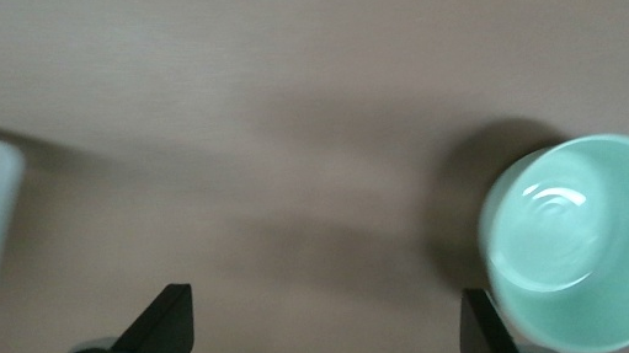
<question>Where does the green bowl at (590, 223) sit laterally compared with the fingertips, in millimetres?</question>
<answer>158 millimetres to the right</answer>
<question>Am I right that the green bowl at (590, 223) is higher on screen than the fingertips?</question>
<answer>yes</answer>
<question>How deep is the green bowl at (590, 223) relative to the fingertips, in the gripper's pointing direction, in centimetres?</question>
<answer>13.7 centimetres</answer>
